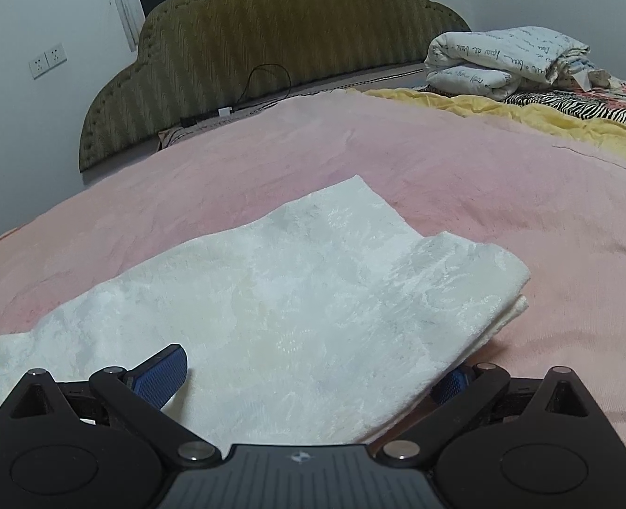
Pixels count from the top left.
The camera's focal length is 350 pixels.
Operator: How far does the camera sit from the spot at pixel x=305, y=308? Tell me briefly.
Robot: Roughly 16.0 cm.
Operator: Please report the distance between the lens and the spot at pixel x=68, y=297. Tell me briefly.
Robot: Roughly 23.8 cm.
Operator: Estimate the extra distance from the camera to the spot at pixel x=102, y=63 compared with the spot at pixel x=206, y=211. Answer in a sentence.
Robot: My estimate is 76.4 cm.
